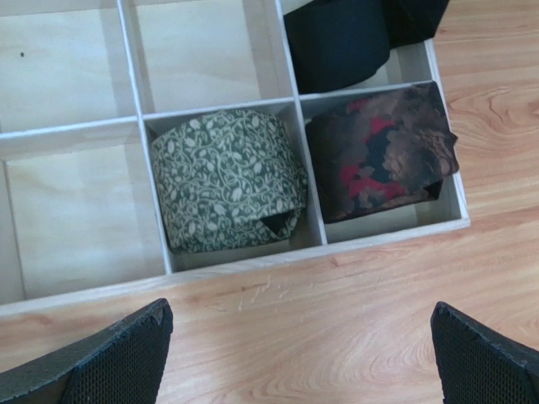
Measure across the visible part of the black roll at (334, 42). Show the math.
True span ≈ 7.0 cm
Edges: (291, 51), (387, 32)
Apparent span = √((387 − 291)² + (51 − 32)²) = 98 px
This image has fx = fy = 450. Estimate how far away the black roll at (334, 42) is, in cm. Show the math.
Depth = focal length × true span / apparent span = 450 × 7.0 / 98 = 32.1 cm
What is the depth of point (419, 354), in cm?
37.6
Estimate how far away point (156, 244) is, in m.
0.34
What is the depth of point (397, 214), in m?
0.38
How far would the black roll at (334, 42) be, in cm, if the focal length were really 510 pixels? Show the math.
Depth = focal length × true span / apparent span = 510 × 7.0 / 98 = 36.4 cm
